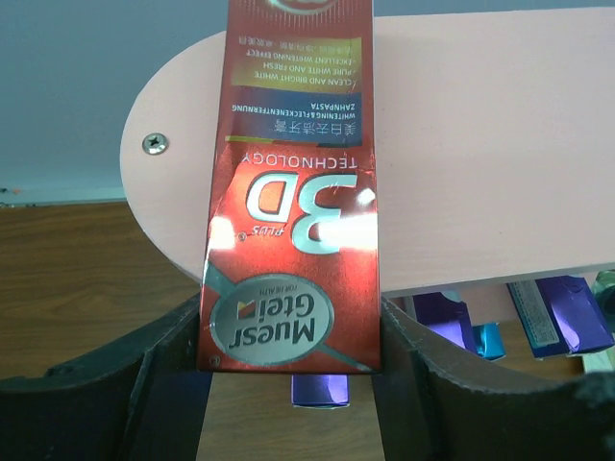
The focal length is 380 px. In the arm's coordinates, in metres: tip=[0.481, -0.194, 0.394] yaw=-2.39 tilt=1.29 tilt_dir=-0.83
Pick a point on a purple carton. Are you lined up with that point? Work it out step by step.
Purple carton: pixel (560, 314)
Spot straight below the gripper: (292, 295)
Gap right in the image ≈ 0.208 m
Gap up in the image ≈ 0.025 m (measured in the arm's xy plane; from this camera angle, the point appears below the landing spot)
Image right, in the arm's axes = (cos(yaw), sin(yaw)) = (cos(-2.39), sin(-2.39)) = (-0.731, -0.683)
Image up, in the arm's axes = (-sin(yaw), cos(yaw)) = (0.683, -0.731)
Move = gap right × image right + gap up × image up = 0.208 × (-0.731, -0.683) + 0.025 × (0.683, -0.731) = (-0.135, -0.160) m
Goal = tip + move = (0.481, -0.194) + (-0.135, -0.160) = (0.346, -0.354) m
Length of the move = √((-0.135)² + (-0.160)²) = 0.209 m
Lined up (within 0.02 m)? 0.209 ≥ 0.02, so no
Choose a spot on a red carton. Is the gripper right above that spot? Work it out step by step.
Red carton: pixel (291, 304)
Spot straight below the gripper: (292, 295)
Gap right in the image ≈ -0.001 m
Gap up in the image ≈ -0.011 m
Image right, in the arm's axes = (cos(yaw), sin(yaw)) = (cos(-2.39), sin(-2.39)) = (-0.731, -0.683)
Image up, in the arm's axes = (-sin(yaw), cos(yaw)) = (0.683, -0.731)
Move = gap right × image right + gap up × image up = -0.001 × (-0.731, -0.683) + (-0.011) × (0.683, -0.731) = (-0.007, 0.009) m
Goal = tip + move = (0.481, -0.194) + (-0.007, 0.009) = (0.474, -0.185) m
Length of the move = √((-0.007)² + 0.009²) = 0.011 m
Lined up (within 0.02 m)? 0.011 < 0.02, so yes
